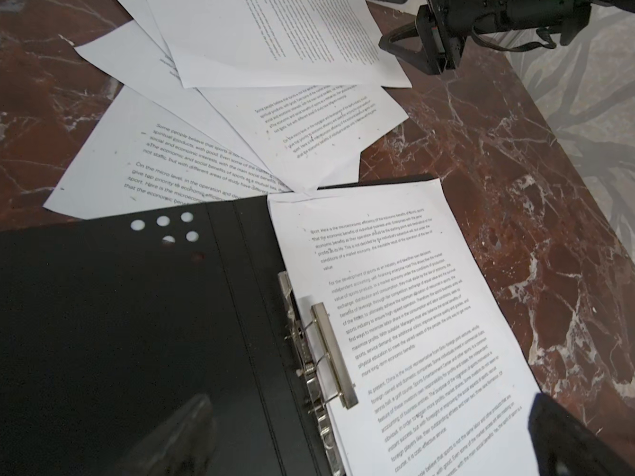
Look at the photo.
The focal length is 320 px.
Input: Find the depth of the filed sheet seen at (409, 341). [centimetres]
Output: Estimated at 27.0 cm.
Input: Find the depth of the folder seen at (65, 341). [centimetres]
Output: Estimated at 20.4 cm.
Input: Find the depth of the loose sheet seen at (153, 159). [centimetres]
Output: Estimated at 26.7 cm.
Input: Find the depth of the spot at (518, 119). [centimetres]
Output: Estimated at 51.8 cm.
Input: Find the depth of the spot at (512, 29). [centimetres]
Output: Estimated at 25.7 cm.
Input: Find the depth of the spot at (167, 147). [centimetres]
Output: Estimated at 27.4 cm.
